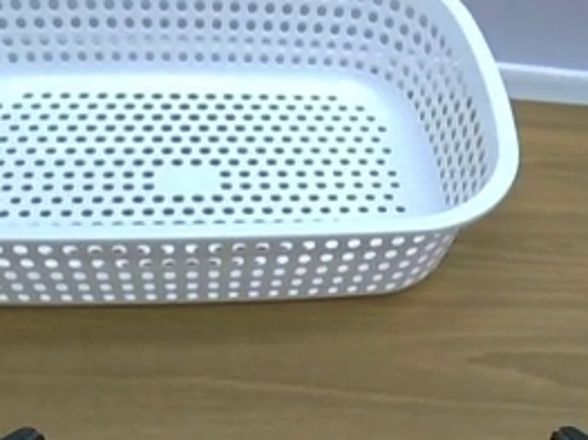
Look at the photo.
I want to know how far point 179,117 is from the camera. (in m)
Around 0.593 m.
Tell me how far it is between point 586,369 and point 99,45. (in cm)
Around 37.3 cm, point to point.
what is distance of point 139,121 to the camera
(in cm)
58.6 cm.
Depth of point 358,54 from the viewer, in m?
I'd estimate 0.625 m.
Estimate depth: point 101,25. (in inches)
I'd estimate 23.3 in.
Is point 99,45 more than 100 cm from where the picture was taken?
nope
